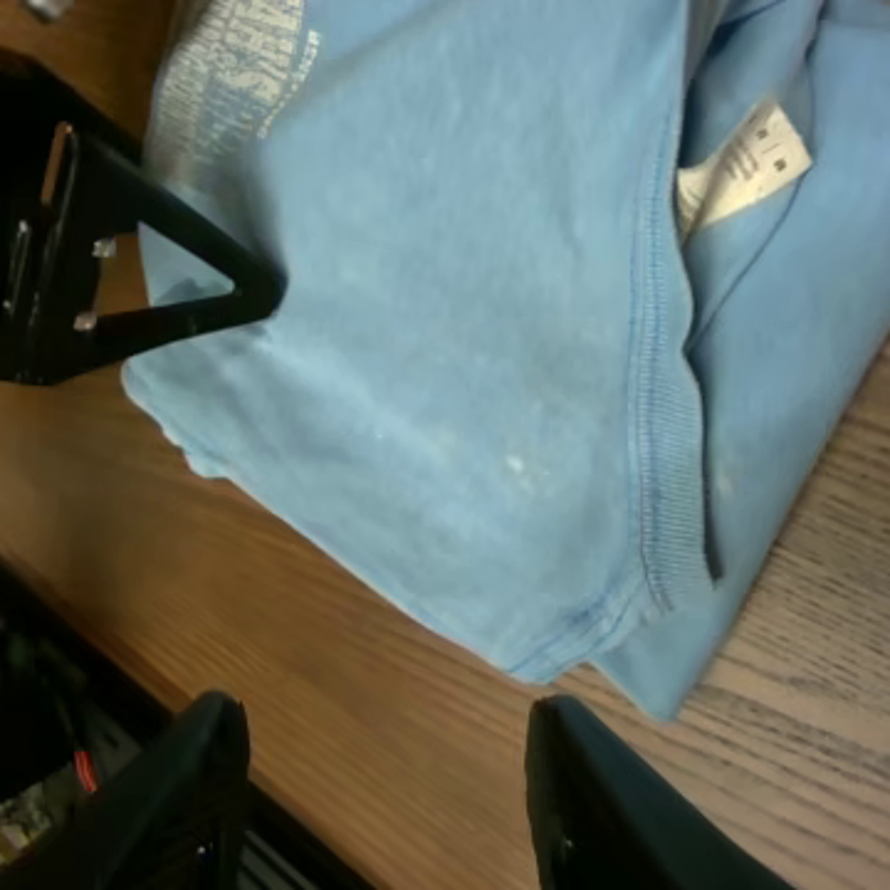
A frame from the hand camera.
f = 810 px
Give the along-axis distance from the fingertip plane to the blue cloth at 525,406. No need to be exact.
14 cm.

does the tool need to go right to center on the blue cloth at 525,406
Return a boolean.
True

